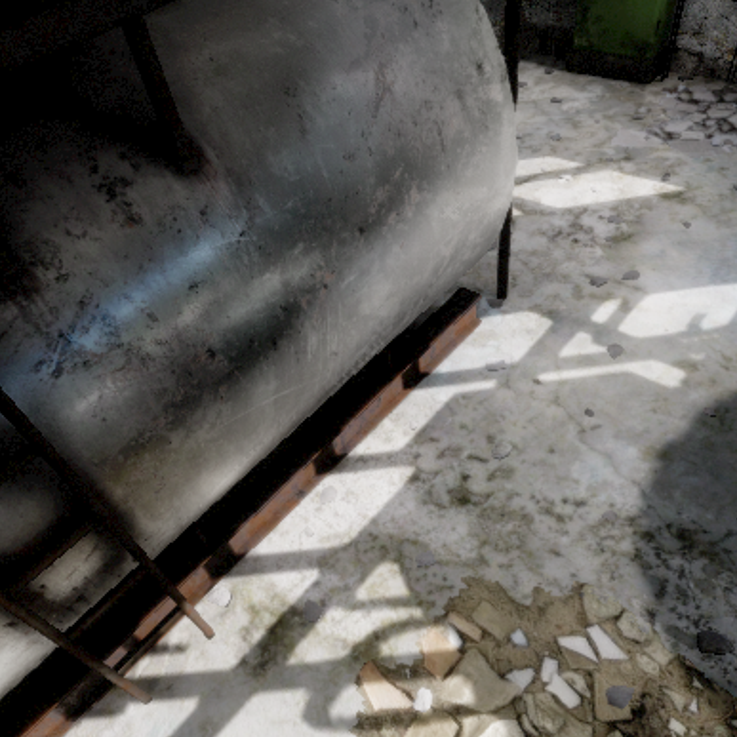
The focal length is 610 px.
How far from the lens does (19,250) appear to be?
115 inches

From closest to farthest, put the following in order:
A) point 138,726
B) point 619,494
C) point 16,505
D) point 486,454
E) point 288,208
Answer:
point 16,505 → point 288,208 → point 138,726 → point 619,494 → point 486,454

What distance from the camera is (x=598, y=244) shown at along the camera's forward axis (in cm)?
744

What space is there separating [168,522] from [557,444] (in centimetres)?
343

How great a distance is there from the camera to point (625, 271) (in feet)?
23.1

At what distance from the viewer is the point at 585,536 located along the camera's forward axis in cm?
481

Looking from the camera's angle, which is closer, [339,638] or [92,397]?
[92,397]

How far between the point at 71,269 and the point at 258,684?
3.17 m

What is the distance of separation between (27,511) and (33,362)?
746 millimetres

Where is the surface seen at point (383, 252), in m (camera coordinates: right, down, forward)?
(0.10, -0.78, 4.35)

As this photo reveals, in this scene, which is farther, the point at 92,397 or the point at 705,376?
the point at 705,376

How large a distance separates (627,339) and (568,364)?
69 centimetres

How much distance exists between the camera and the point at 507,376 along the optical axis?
6.15 meters

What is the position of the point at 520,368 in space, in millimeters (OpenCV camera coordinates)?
(1527, 34, 6204)

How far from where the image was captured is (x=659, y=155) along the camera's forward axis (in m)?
8.61

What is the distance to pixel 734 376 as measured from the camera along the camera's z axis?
18.9 feet

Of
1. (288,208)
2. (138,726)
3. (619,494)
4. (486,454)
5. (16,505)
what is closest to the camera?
(16,505)

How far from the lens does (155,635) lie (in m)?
3.88

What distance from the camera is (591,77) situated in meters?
10.5

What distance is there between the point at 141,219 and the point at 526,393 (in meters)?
3.98

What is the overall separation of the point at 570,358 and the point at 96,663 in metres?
4.93

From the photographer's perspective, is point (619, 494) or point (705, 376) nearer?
point (619, 494)

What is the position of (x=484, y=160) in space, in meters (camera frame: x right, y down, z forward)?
(0.88, -1.56, 4.90)
